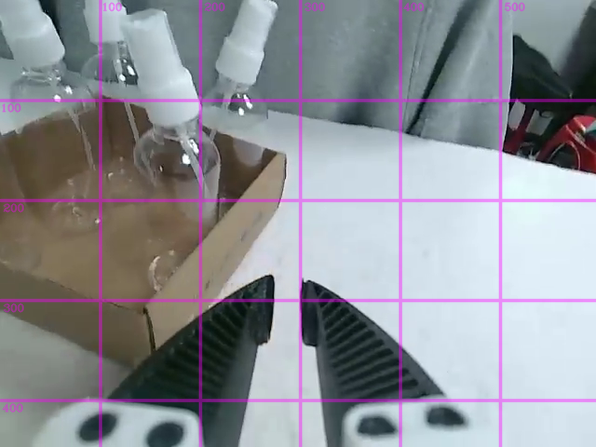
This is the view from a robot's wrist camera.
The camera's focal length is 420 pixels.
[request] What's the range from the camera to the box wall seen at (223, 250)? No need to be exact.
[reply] That's 233 millimeters.
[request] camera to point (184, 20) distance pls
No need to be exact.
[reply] The camera is 389 millimeters from point (184, 20).
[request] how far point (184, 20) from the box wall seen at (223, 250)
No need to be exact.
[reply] Around 264 millimeters, point to point.
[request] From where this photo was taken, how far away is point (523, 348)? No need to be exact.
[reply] 256 millimeters.
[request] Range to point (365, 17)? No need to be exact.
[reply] About 371 millimeters from the camera.
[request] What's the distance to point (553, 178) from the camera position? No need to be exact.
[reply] Roughly 421 millimeters from the viewpoint.
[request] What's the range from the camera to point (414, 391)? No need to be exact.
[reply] Looks like 86 millimeters.
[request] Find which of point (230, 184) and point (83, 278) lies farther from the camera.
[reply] That's point (230, 184).
